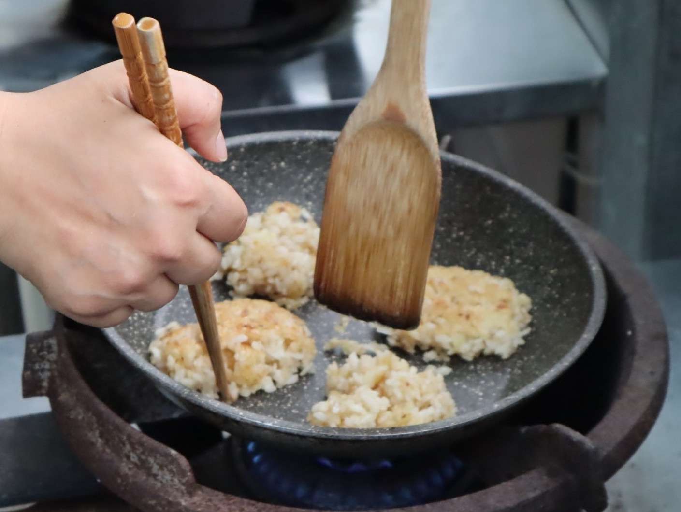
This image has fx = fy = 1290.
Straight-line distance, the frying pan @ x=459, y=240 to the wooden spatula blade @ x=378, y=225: 143 mm.
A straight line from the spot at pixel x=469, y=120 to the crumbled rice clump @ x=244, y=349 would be 248 mm long.
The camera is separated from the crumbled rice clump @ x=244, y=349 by 680 mm.
